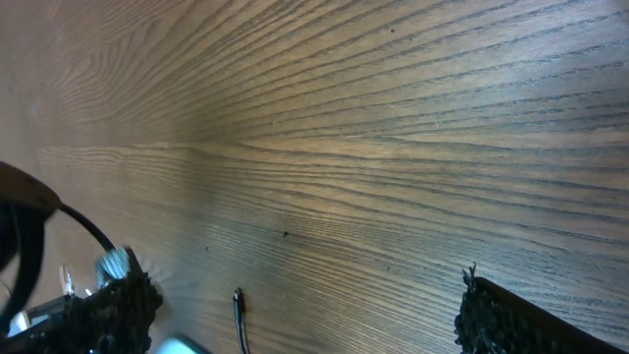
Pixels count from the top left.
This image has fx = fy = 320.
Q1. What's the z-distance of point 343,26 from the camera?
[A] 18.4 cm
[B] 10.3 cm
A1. A

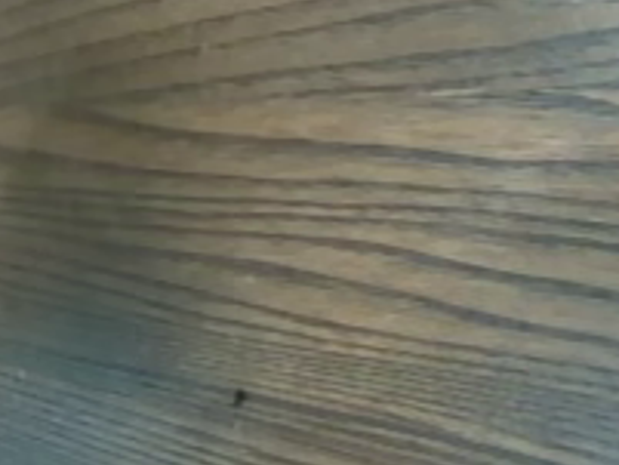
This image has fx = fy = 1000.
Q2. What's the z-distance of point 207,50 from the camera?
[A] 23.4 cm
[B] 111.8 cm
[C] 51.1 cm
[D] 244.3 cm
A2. A

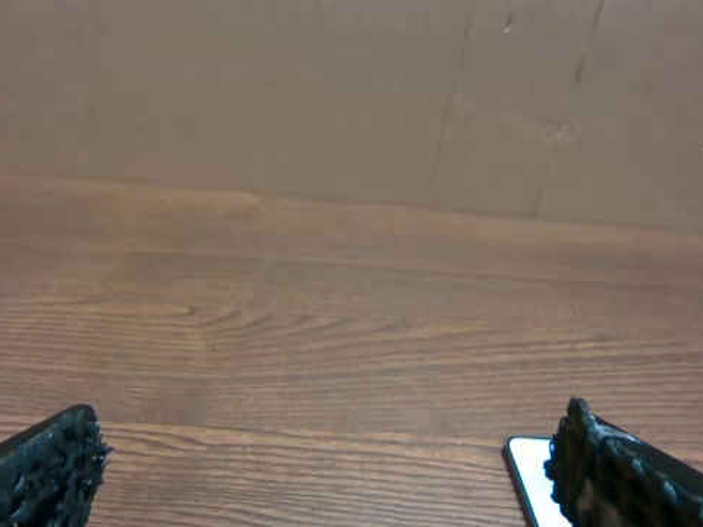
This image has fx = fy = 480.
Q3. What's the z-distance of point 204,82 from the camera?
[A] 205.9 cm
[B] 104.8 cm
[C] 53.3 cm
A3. C

